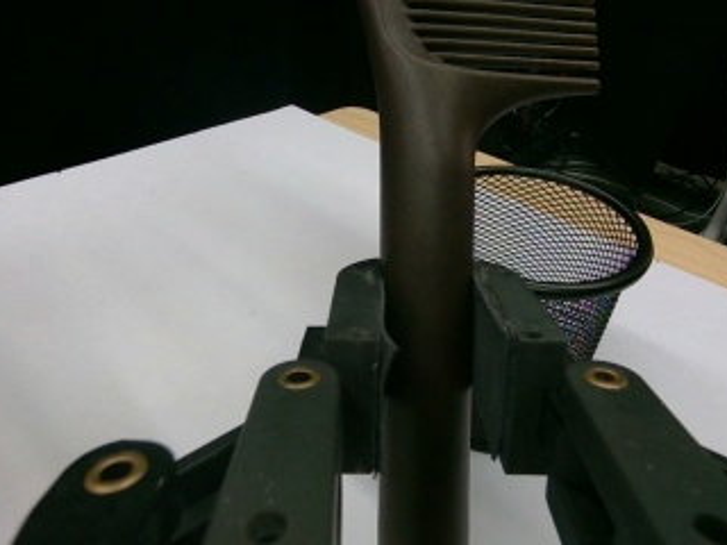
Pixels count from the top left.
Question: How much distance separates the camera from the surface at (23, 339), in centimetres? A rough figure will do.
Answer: ~27cm.

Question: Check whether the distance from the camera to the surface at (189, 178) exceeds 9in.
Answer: Yep.

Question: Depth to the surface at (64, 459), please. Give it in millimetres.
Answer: ~214mm.

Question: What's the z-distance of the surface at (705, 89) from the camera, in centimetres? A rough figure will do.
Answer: ~153cm.

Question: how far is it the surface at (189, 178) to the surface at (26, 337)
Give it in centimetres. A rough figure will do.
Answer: ~19cm.

